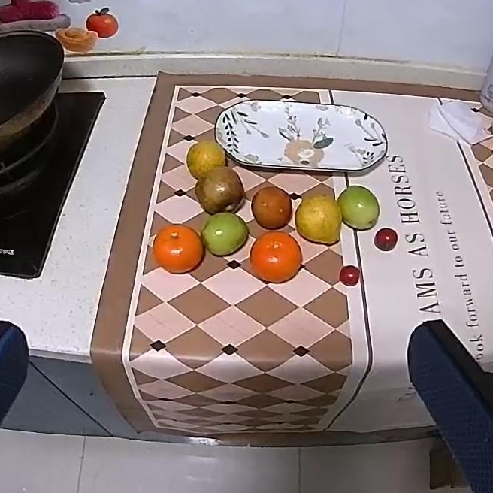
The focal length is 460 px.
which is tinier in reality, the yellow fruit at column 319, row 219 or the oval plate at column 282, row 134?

the yellow fruit

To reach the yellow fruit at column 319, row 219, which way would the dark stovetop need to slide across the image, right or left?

right

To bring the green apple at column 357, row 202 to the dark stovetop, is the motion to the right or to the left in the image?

left

